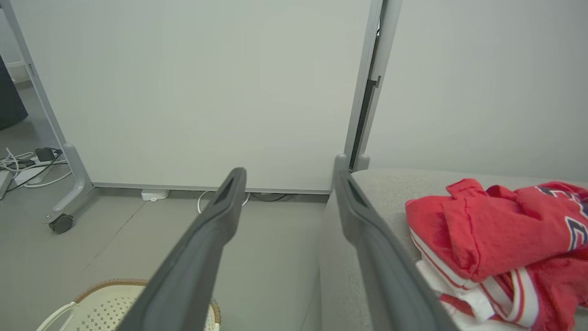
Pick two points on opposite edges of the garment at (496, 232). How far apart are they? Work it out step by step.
Actual span ≈ 14.0 cm
Edge pixels: (496, 185), (496, 313)
Span in pixels = 313 − 185 = 128 px
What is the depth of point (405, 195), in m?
0.398
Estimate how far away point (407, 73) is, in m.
0.632
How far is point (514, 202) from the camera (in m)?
0.239
